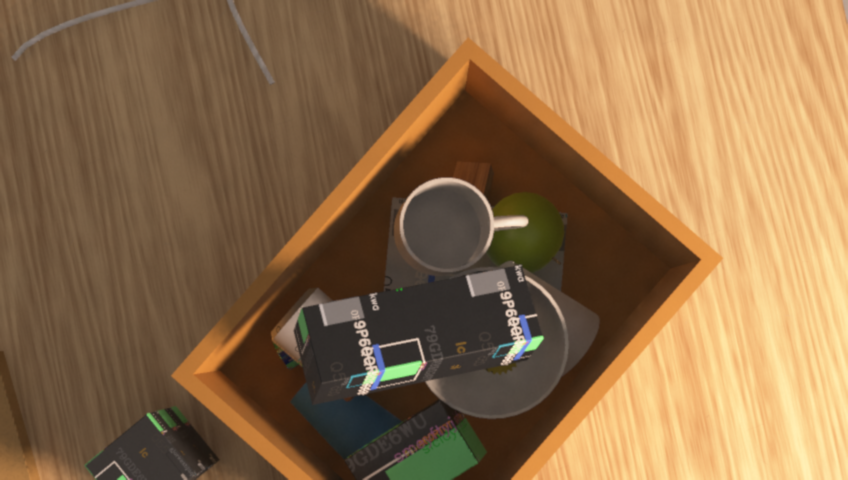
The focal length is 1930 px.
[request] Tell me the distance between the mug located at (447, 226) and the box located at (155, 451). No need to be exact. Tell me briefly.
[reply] About 35cm.
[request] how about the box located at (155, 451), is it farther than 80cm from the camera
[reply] Yep
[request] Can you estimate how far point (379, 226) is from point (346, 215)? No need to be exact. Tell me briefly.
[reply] Somewhere around 9cm.
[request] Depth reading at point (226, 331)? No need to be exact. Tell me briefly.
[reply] About 171cm from the camera.
